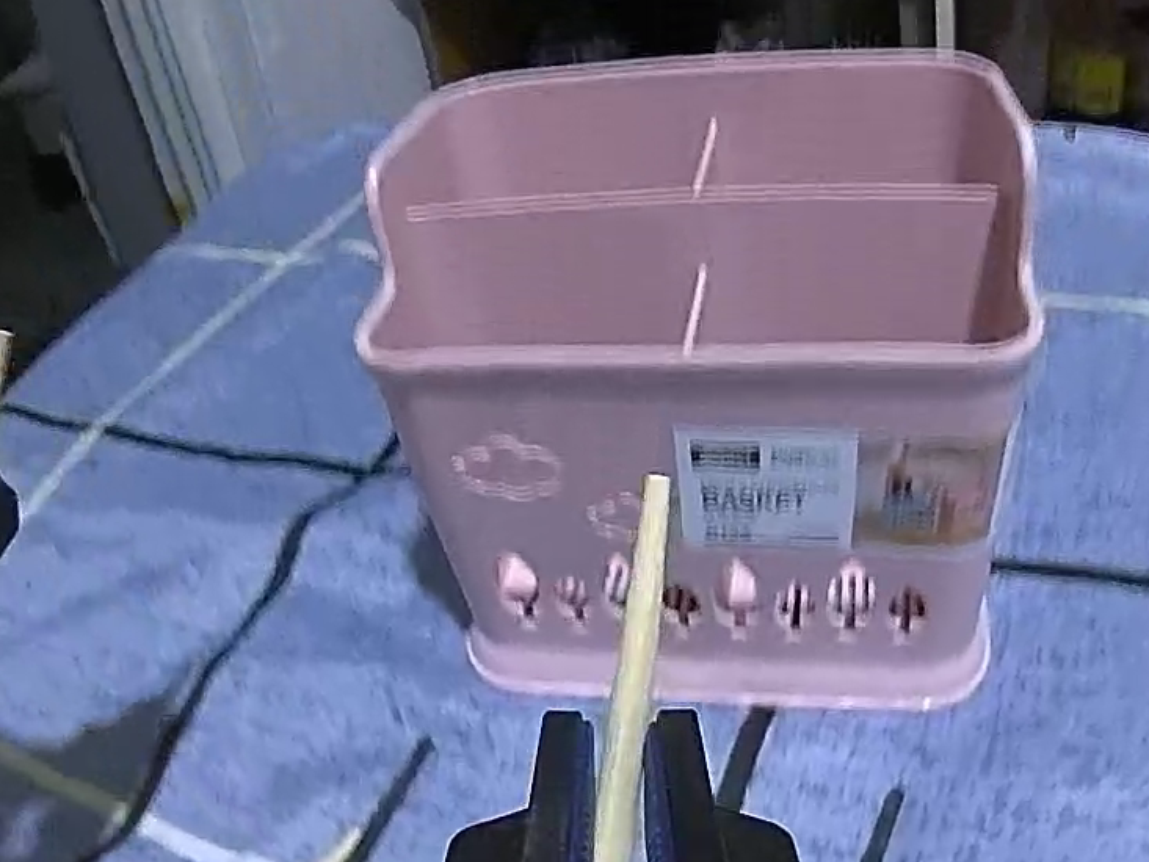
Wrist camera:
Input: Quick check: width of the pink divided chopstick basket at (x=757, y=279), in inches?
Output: 5.3in
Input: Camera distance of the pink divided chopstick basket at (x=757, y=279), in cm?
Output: I'd say 22.0cm.
